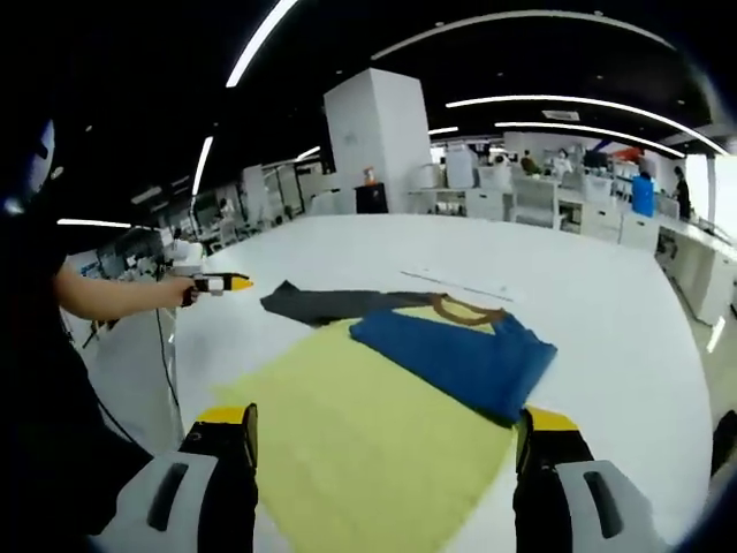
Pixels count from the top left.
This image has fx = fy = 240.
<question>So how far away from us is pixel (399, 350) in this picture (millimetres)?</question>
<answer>342</answer>
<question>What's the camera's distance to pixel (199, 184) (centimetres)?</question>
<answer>362.7</answer>
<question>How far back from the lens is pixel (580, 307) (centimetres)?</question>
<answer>35.1</answer>
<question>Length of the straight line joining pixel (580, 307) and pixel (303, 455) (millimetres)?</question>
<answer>505</answer>
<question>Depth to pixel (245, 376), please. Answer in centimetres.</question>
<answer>33.6</answer>
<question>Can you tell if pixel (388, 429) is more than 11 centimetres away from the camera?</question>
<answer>Yes.</answer>
